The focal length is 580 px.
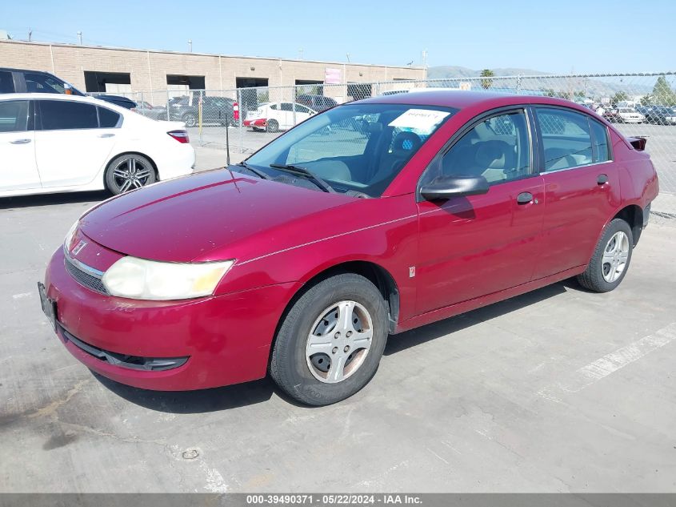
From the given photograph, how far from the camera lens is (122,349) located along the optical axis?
2.75 m

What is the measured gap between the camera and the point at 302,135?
4.46m

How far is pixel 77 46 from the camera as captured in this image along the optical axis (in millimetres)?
38281

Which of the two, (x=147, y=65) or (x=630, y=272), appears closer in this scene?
(x=630, y=272)

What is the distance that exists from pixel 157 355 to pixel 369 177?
5.30ft

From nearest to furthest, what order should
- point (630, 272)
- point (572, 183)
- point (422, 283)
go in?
point (422, 283)
point (572, 183)
point (630, 272)

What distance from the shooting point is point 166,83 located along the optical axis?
43.2 metres

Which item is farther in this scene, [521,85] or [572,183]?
[521,85]

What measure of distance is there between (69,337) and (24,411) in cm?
49

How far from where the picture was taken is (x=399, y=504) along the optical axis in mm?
2473

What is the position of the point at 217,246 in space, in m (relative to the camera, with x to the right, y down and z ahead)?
(-0.58, -0.03, 2.77)

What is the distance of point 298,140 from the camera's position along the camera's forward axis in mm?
4422

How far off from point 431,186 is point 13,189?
651cm

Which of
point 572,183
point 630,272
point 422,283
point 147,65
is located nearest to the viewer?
point 422,283

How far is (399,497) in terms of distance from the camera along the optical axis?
2504 millimetres

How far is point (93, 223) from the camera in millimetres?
3367

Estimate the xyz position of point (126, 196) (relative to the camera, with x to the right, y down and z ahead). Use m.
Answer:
(-1.38, -0.37, 3.80)

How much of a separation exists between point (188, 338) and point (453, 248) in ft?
5.51

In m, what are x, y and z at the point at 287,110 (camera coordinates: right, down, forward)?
(-2.25, -6.38, 25.97)

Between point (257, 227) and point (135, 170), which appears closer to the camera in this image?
point (257, 227)

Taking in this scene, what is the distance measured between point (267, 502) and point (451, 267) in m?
1.76

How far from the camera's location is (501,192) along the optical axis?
149 inches

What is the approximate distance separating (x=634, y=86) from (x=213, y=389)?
7.97 m
